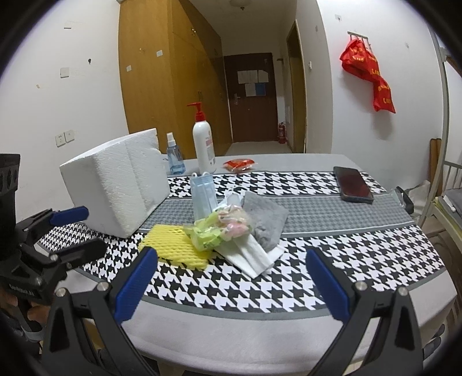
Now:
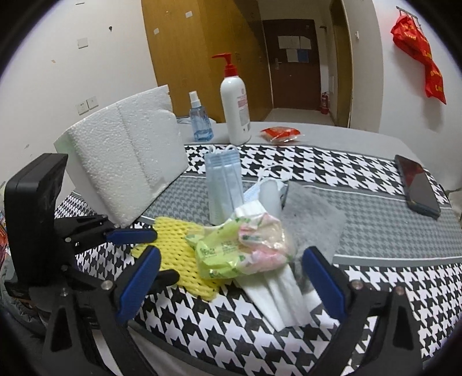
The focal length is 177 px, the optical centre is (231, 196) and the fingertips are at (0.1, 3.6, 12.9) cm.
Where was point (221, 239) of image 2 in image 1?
[208, 223]
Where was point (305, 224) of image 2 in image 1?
[259, 214]
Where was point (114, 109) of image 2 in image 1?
[123, 144]
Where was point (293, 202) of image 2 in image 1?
[249, 201]
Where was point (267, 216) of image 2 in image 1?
[233, 206]
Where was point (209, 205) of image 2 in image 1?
[194, 213]
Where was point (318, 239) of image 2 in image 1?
[269, 222]
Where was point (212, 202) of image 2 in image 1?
[196, 210]
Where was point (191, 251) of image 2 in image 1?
[186, 239]
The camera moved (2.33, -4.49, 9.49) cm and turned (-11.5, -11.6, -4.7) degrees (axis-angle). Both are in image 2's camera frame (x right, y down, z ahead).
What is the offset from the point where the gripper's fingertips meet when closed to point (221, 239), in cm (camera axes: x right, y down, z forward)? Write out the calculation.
Same point in image 1: (208, 223)
Lens distortion: small
Without the rotation = (208, 223) rotated by (11.5, 11.6, 4.7) degrees = (243, 187)
Disparity in y = 187 - 239 = -52 px
Pixels from centre = 187 - 196 = -9 px
Depth = (focal length * move down - pixels from centre * move ahead) / disparity = (177 * (-4.49) - (-9) * 9.49) / (-52) = (-794.73 - (-85.41)) / (-52) = -709.32 / (-52) = 13.6 cm
Right of the camera = (x - centre x) * depth / focal length = (221 - 231) * 13.6 / 177 = -0.8 cm
Down from the camera = (y - centre y) * depth / focal length = (239 - 196) * 13.6 / 177 = 3.3 cm
Offset = (right, down, depth) - fingertips = (-0.8, 3.3, 13.6) - (0.1, 3.6, 12.9) = (-0.9, -0.3, 0.7) cm
Between the fingers? maybe
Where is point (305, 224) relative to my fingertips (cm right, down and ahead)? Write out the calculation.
Same point in image 1: (259, 214)
Lens distortion: small
Without the rotation = (259, 214) rotated by (11.5, 11.6, 4.7) degrees = (297, 182)
Disparity in y = 182 - 224 = -42 px
Pixels from centre = 182 - 196 = -14 px
Depth = (focal length * move down - pixels from centre * move ahead) / disparity = (177 * (-4.49) - (-14) * 9.49) / (-42) = (-794.73 - (-132.86)) / (-42) = -661.87 / (-42) = 15.8 cm
Right of the camera: about 7.1 cm
Down from the camera: about 2.7 cm
Offset = (right, down, depth) - fingertips = (7.1, 2.7, 15.8) - (0.1, 3.6, 12.9) = (7.0, -0.9, 2.9) cm
Between the fingers? no
